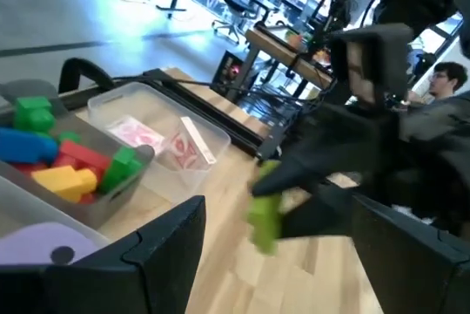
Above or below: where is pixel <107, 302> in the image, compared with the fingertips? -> Below
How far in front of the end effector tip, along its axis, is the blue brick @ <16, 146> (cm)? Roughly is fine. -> 19 centimeters
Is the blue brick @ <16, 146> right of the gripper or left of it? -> Left
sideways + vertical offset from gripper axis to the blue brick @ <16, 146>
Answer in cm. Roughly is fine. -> Left: 27 centimeters, then down: 4 centimeters
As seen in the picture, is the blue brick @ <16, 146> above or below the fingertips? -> Above
